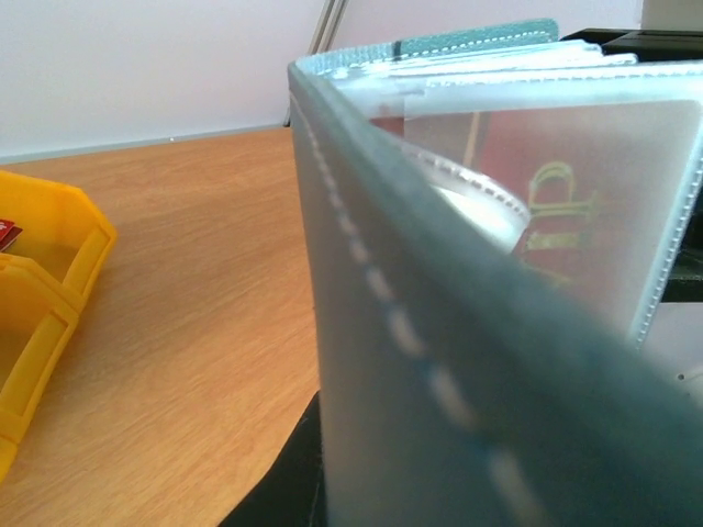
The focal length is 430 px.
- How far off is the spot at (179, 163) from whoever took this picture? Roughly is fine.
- Around 67 cm.
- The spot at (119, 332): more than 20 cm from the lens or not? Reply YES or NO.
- YES.
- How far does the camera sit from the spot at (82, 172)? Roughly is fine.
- Around 57 cm.
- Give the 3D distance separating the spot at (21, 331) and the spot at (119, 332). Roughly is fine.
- Around 8 cm.
